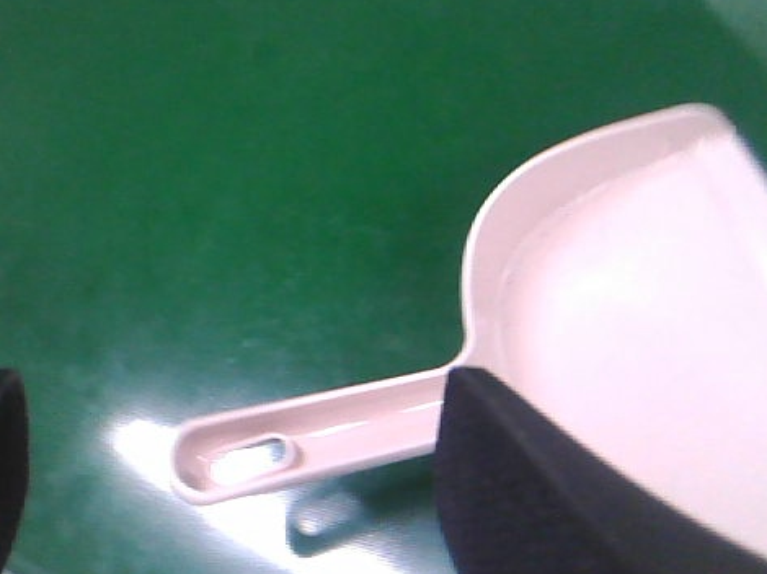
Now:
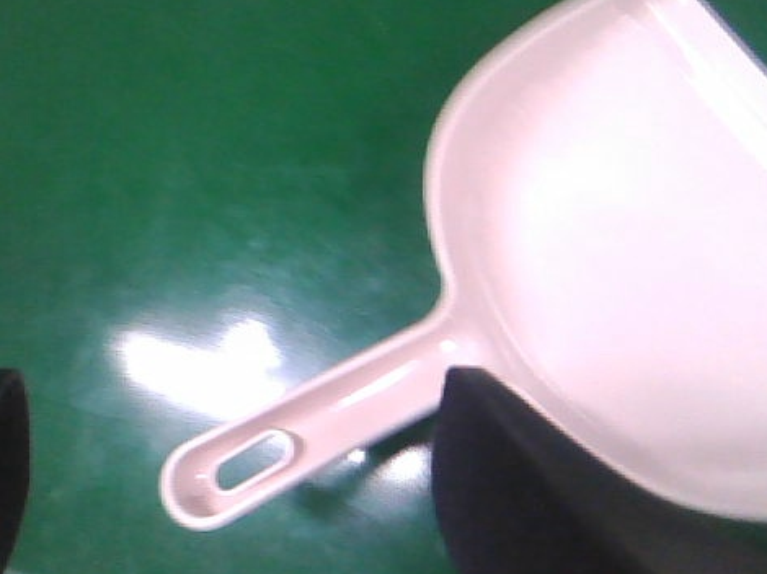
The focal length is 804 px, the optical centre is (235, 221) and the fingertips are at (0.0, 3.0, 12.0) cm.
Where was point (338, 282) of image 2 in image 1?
[361, 335]
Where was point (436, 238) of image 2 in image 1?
[466, 294]
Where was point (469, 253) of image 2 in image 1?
[493, 318]
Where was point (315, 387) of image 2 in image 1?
[325, 403]
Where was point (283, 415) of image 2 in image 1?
[288, 423]
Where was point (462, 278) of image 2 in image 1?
[483, 336]
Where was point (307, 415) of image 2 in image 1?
[312, 429]
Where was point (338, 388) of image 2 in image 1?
[347, 410]
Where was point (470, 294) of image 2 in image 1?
[489, 352]
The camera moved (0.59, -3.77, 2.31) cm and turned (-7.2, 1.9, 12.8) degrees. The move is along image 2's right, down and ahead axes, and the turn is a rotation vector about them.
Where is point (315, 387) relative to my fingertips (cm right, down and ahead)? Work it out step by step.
In image 1: (325, 403)
Lens distortion: small
Without the rotation = (325, 403) rotated by (7.2, -1.9, -12.8) degrees = (323, 279)
Parallax in y = 279 - 387 = -108 px
Pixels from centre = 279 - 221 = 58 px
Depth = (focal length · move down - pixels from centre · move ahead) / parallax = (804 · (-3.77) - 58 · 2.31) / (-108) = (-3031.08 - 133.98) / (-108) = -3165.06 / (-108) = 29.3 cm
Right of the camera = (x - centre x) · depth / focal length = (315 - 235) · 29.3 / 804 = 2.9 cm
Down from the camera = (y - centre y) · depth / focal length = (387 - 221) · 29.3 / 804 = 6.0 cm
Offset = (right, down, depth) - fingertips = (2.9, 6.0, 29.3) - (0.0, 3.0, 12.0) = (2.9, 3.0, 17.3) cm
Would closing now pinch that exact spot? no
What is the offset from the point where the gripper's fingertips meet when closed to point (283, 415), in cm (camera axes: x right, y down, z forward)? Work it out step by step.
In image 1: (288, 423)
Lens distortion: small
Without the rotation = (288, 423) rotated by (7.2, -1.9, -12.8) degrees = (292, 306)
Parallax in y = 306 - 415 = -109 px
Pixels from centre = 306 - 221 = 85 px
Depth = (focal length · move down - pixels from centre · move ahead) / parallax = (804 · (-3.77) - 85 · 2.31) / (-109) = (-3031.08 - 196.35) / (-109) = -3227.43 / (-109) = 29.6 cm
Right of the camera = (x - centre x) · depth / focal length = (283 - 235) · 29.6 / 804 = 1.8 cm
Down from the camera = (y - centre y) · depth / focal length = (415 - 221) · 29.6 / 804 = 7.1 cm
Offset = (right, down, depth) - fingertips = (1.8, 7.1, 29.6) - (0.0, 3.0, 12.0) = (1.8, 4.1, 17.6) cm
Would closing now pinch that exact spot? no
